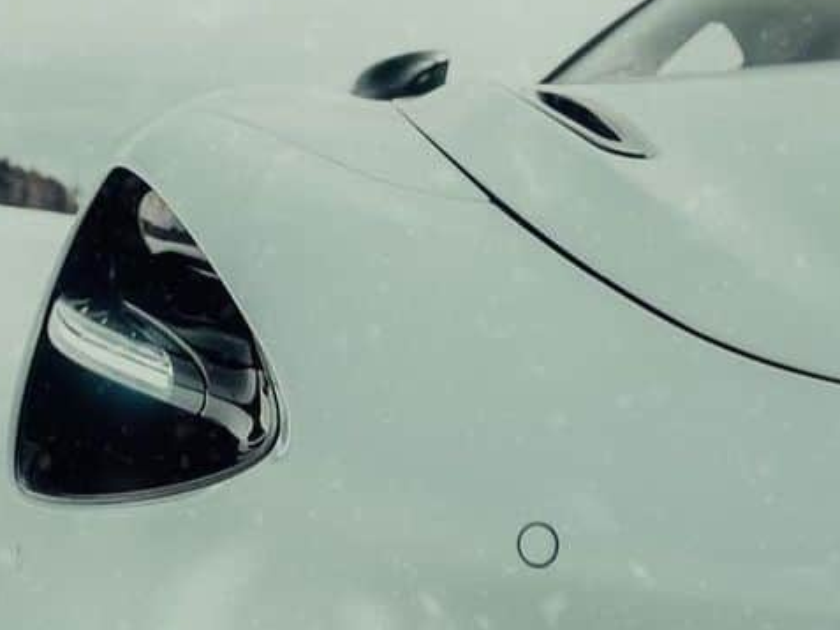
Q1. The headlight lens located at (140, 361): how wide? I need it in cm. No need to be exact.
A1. Close to 27 centimeters.

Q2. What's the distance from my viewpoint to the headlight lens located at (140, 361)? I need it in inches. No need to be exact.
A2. Somewhere near 59 inches.

